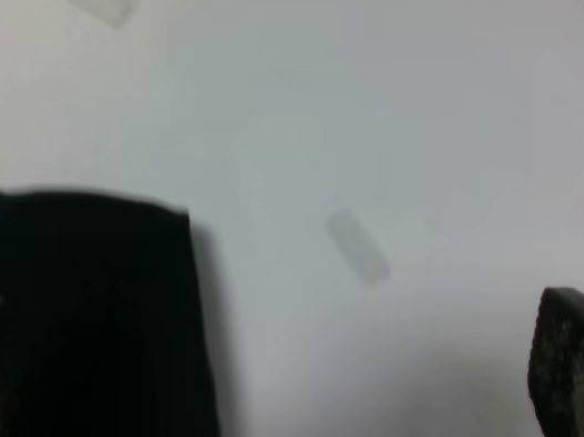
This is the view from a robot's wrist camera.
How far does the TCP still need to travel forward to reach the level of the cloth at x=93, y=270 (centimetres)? 5.1 cm
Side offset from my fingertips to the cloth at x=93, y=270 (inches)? left: 1.7 in
